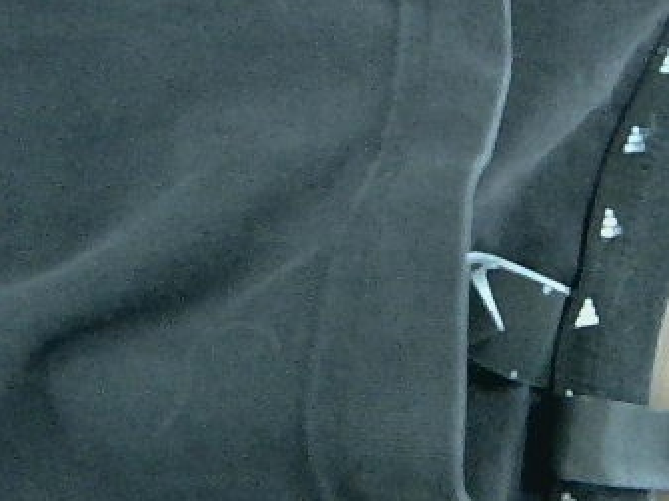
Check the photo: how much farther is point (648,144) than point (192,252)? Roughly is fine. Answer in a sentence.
With point (192,252) set to zero depth, point (648,144) sits at 3 centimetres.
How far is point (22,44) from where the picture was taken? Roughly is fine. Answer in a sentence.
From the look of it, point (22,44) is 17 centimetres from the camera.
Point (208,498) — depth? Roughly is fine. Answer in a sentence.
The camera sees point (208,498) at a depth of 17 centimetres.
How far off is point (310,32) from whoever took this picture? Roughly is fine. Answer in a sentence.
Point (310,32) has a depth from the camera of 18 centimetres.
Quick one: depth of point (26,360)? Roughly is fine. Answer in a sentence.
The z-distance from the camera to point (26,360) is 16 centimetres.
